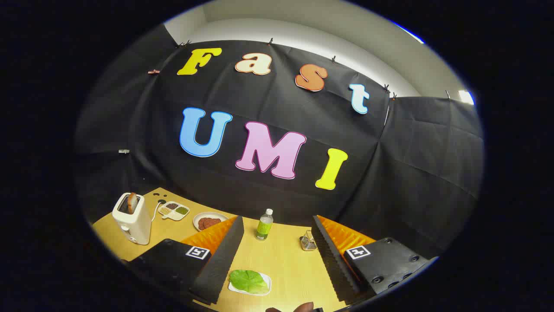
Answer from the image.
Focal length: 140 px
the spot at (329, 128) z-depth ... 81.0 centimeters
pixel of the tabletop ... (281, 255)
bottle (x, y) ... (264, 224)
